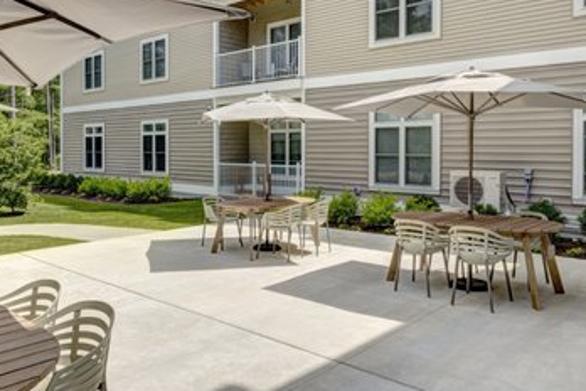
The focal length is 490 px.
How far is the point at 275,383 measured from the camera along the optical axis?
12.3 feet

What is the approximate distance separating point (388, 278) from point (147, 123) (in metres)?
13.2

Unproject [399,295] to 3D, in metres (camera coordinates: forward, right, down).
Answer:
(5.96, 1.22, 1.15)

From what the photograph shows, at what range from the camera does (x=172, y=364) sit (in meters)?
3.98

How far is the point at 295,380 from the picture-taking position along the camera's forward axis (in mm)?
3800

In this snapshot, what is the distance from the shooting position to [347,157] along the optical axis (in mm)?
12126

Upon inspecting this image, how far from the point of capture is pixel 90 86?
19.8 m

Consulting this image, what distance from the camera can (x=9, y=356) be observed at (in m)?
2.08

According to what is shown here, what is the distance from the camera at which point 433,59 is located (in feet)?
34.9

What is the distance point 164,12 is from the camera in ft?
9.03

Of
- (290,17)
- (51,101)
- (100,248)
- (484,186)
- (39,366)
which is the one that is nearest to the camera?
(39,366)

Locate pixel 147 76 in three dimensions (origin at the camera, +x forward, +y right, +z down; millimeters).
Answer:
(17439, -5434, -4420)

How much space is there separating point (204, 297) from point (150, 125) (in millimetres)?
12834

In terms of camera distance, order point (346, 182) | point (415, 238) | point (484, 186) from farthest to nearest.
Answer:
point (346, 182) → point (484, 186) → point (415, 238)

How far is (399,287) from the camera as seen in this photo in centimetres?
631

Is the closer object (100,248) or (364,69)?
(100,248)

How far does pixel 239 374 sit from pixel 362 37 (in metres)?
9.60

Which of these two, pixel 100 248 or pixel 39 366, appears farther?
pixel 100 248

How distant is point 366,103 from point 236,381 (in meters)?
4.18

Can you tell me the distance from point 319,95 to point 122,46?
962 centimetres

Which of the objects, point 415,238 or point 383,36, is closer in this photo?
point 415,238

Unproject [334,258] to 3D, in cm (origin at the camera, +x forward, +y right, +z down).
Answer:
(789, 62, 97)

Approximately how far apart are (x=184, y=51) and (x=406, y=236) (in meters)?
12.2
